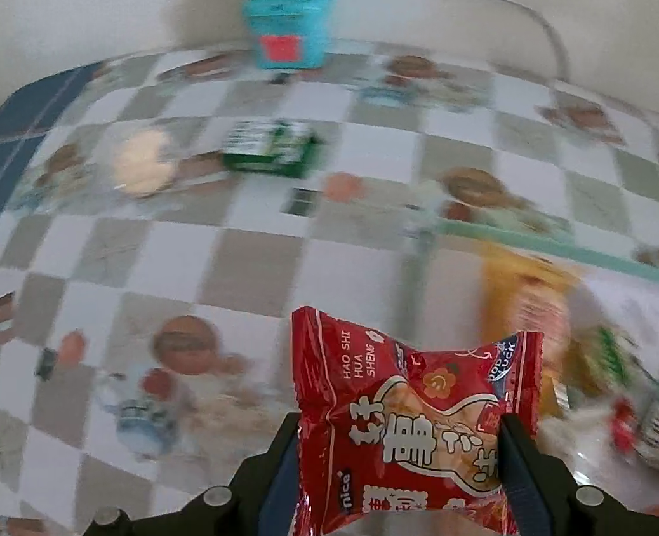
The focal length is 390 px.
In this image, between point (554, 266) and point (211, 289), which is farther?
point (211, 289)

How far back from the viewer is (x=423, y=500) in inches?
3.44

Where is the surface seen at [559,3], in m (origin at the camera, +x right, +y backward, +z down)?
(0.218, -0.288, -0.293)

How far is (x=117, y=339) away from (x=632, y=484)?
37.2 centimetres

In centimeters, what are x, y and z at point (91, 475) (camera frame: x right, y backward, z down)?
(-17.3, -20.5, 13.1)

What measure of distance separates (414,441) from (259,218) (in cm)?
22.3

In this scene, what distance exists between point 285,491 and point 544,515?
60 mm

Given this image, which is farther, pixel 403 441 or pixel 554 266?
pixel 554 266

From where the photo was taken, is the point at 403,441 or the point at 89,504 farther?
the point at 89,504

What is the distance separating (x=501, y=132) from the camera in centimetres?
31.8

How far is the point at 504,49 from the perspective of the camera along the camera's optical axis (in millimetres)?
362

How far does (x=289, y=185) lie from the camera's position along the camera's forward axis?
0.979 ft

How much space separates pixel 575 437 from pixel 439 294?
123 mm

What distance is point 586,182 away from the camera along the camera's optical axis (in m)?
0.289

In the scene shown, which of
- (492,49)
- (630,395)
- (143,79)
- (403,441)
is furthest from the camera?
(143,79)

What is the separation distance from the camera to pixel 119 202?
0.310m

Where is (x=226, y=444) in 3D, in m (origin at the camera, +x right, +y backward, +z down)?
(-0.065, -0.213, 0.102)

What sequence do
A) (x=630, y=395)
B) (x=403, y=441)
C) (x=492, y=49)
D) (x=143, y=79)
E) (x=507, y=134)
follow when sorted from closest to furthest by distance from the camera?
1. (x=403, y=441)
2. (x=630, y=395)
3. (x=507, y=134)
4. (x=492, y=49)
5. (x=143, y=79)

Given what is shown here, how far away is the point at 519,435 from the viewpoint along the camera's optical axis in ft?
0.277

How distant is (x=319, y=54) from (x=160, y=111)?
6.86 inches

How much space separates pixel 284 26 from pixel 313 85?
0.230 ft

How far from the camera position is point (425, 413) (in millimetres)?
95

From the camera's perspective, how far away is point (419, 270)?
256mm
